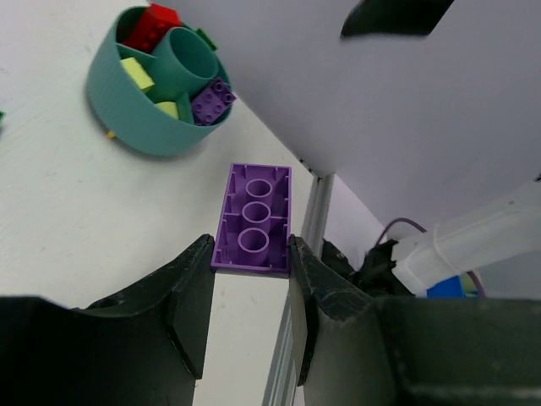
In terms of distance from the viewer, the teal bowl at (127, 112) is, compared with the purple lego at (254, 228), farther.
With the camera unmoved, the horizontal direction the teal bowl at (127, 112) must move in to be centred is right.
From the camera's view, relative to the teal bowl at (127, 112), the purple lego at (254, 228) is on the right.
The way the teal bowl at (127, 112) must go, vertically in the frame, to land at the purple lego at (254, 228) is down.
